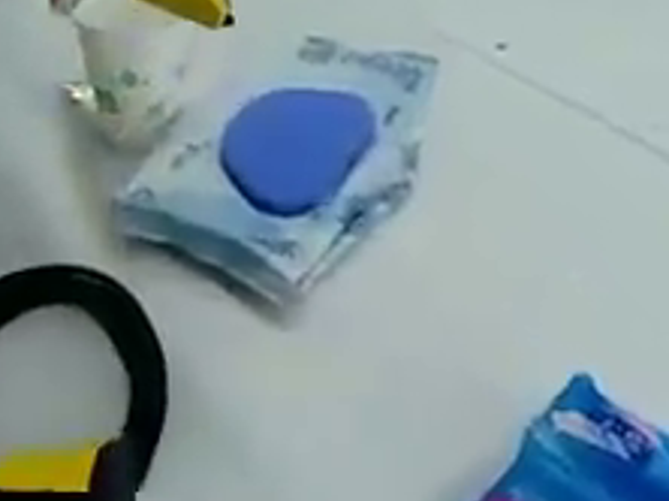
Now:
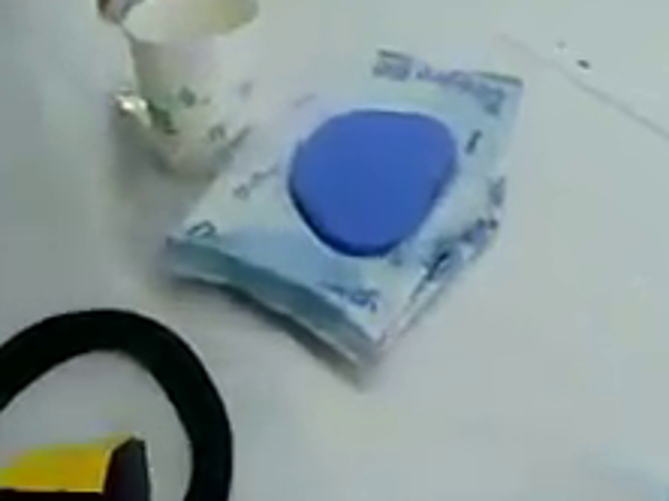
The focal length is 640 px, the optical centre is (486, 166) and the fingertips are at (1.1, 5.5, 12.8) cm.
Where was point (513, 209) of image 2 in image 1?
[427, 173]
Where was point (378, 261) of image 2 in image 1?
[299, 218]
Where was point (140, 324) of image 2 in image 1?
[88, 278]
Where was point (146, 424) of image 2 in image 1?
[93, 365]
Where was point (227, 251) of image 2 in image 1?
[164, 211]
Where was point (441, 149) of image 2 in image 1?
[360, 122]
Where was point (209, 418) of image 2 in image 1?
[147, 357]
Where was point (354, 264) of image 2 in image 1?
[276, 221]
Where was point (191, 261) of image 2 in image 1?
[133, 222]
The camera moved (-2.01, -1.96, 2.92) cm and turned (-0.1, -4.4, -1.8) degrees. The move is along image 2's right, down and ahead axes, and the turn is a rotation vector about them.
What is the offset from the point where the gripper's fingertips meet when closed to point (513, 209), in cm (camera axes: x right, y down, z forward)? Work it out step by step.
Match in image 1: (427, 173)
Lens distortion: small
Without the rotation = (427, 173) rotated by (0.1, 4.4, 1.8) degrees = (476, 171)
Shift in y = 171 - 209 = -38 px
Pixels from centre = 171 - 166 = 5 px
Depth = (focal length * move down - pixels from centre * move ahead) / shift = (640 * (-1.96) - 5 * 2.92) / (-38) = (-1254.4 - 14.6) / (-38) = -1269 / (-38) = 33.4 cm
Right of the camera = (x - centre x) * depth / focal length = (513 - 486) * 33.4 / 640 = 1.4 cm
Down from the camera = (y - centre y) * depth / focal length = (209 - 166) * 33.4 / 640 = 2.2 cm
Offset = (right, down, depth) - fingertips = (1.4, 2.2, 33.4) - (1.1, 5.5, 12.8) = (0.3, -3.3, 20.6) cm
Is that point where the fingertips would close? no
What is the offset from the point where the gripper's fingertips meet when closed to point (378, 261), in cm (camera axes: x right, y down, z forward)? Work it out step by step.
Match in image 1: (299, 218)
Lens distortion: small
Without the rotation = (299, 218) rotated by (0.1, 4.4, 1.8) degrees = (350, 211)
Shift in y = 211 - 261 = -50 px
Pixels from centre = 211 - 166 = 45 px
Depth = (focal length * move down - pixels from centre * move ahead) / shift = (640 * (-1.96) - 45 * 2.92) / (-50) = (-1254.4 - 131.4) / (-50) = -1385.8 / (-50) = 27.7 cm
Right of the camera = (x - centre x) * depth / focal length = (378 - 486) * 27.7 / 640 = -4.7 cm
Down from the camera = (y - centre y) * depth / focal length = (261 - 166) * 27.7 / 640 = 4.1 cm
Offset = (right, down, depth) - fingertips = (-4.7, 4.1, 27.7) - (1.1, 5.5, 12.8) = (-5.8, -1.4, 14.9) cm
Is that point where the fingertips would close? no
